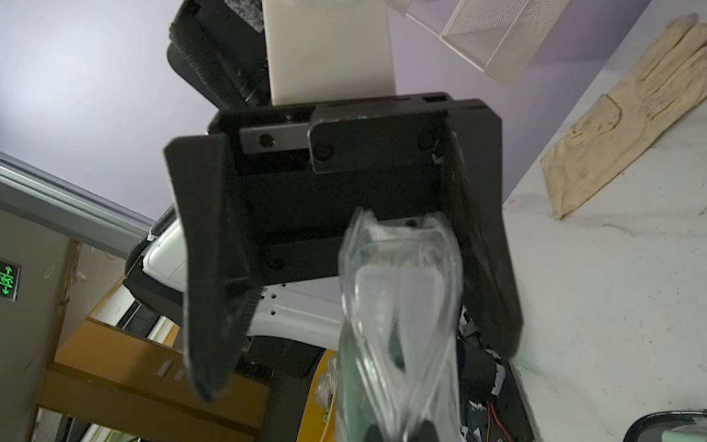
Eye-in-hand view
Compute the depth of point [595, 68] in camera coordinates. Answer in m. 0.60m.
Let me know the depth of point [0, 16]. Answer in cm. 66cm.
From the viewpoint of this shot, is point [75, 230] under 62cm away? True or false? False.
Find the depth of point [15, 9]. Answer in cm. 65cm.
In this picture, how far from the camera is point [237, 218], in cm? 15cm.
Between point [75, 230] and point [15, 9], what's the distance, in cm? 37cm.
